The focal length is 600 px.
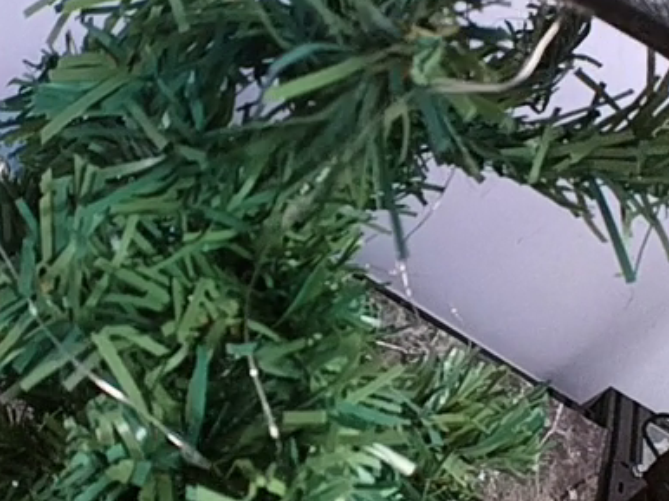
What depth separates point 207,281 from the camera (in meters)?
0.10

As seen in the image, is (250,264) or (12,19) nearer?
(250,264)

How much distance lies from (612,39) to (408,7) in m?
0.53

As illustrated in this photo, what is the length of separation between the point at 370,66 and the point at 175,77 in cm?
3.1

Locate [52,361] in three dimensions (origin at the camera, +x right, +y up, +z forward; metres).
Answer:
(-0.044, -0.018, 0.085)

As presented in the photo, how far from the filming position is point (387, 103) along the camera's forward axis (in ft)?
0.30

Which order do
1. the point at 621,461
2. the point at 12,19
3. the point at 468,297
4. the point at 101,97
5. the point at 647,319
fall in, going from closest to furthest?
the point at 101,97 → the point at 12,19 → the point at 621,461 → the point at 647,319 → the point at 468,297

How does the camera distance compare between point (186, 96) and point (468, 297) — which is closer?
point (186, 96)

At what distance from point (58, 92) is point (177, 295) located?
0.04 meters

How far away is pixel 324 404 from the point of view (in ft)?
0.32

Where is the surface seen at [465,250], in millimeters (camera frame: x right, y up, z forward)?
(156, -1, 701)

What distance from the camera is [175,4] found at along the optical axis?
0.09 metres

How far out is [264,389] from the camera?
0.317ft

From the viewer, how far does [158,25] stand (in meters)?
0.09

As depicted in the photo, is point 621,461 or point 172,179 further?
point 621,461

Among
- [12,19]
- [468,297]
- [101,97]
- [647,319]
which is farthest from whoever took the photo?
[468,297]

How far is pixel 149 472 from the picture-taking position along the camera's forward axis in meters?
0.09

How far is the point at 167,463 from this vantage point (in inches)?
3.51

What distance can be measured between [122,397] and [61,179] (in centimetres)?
3.7

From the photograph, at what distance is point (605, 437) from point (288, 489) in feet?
2.11

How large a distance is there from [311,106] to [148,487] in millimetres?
66

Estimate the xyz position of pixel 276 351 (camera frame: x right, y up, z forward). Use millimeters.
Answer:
(-9, -17, 98)

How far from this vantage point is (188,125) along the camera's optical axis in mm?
91
